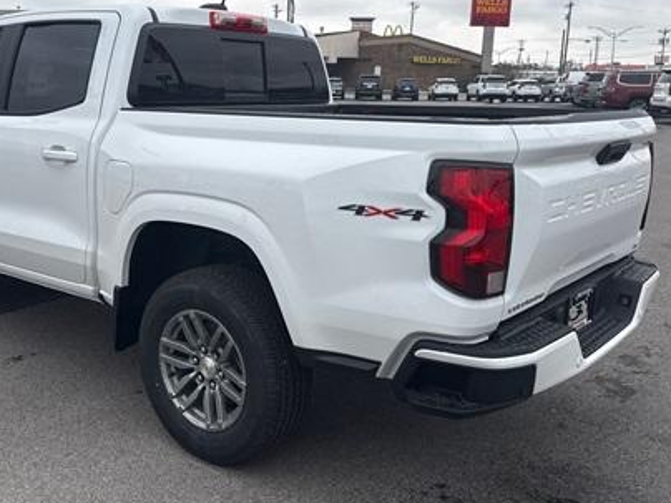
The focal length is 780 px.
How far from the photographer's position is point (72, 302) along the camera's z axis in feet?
18.0

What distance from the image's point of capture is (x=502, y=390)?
269 centimetres

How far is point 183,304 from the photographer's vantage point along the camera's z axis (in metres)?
3.29

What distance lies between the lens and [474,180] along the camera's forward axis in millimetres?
2566

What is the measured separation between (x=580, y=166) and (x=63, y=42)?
2.56 meters

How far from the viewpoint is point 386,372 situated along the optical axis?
9.23 ft

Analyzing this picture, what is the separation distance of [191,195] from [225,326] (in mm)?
556

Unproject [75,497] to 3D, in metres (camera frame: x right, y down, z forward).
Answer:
(-1.02, 0.97, 3.04)

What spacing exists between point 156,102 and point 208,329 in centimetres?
118

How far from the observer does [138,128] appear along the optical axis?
343 cm

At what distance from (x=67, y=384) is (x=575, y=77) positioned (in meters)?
44.0

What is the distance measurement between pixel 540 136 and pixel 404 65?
231ft

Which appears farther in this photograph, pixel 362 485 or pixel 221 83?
pixel 221 83

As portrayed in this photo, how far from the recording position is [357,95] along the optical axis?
43.3m

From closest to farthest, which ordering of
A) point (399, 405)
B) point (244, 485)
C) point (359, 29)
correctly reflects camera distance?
point (244, 485), point (399, 405), point (359, 29)

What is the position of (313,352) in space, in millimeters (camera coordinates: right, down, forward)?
(-87, 377, 2945)

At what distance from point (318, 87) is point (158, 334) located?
7.37 ft

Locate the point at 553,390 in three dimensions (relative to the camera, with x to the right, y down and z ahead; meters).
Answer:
(1.16, 0.75, 4.37)

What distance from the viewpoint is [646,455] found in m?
3.70

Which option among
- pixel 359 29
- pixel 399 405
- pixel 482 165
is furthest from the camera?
pixel 359 29

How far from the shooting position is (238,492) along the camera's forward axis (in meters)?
3.17

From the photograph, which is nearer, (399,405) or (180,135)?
(180,135)

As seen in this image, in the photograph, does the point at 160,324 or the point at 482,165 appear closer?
the point at 482,165
